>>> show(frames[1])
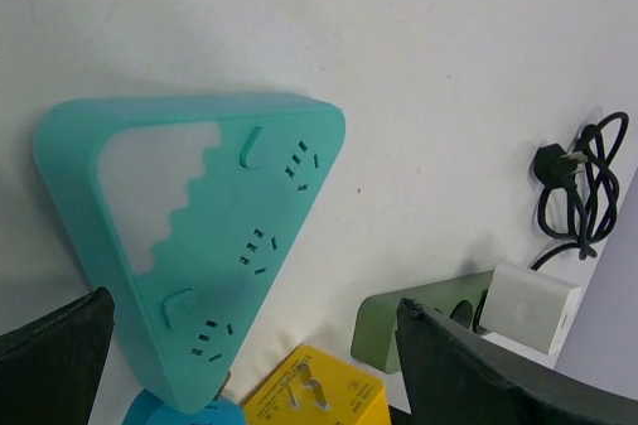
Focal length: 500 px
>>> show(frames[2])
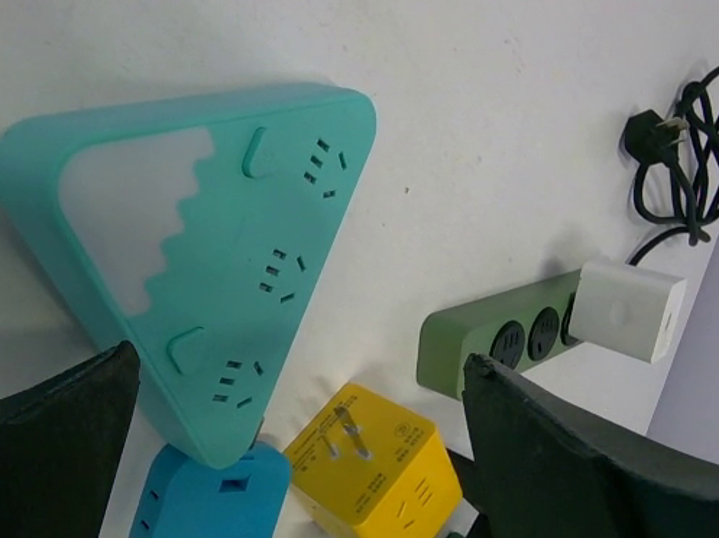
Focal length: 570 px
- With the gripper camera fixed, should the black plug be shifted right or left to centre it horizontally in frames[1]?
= left
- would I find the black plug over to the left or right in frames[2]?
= right
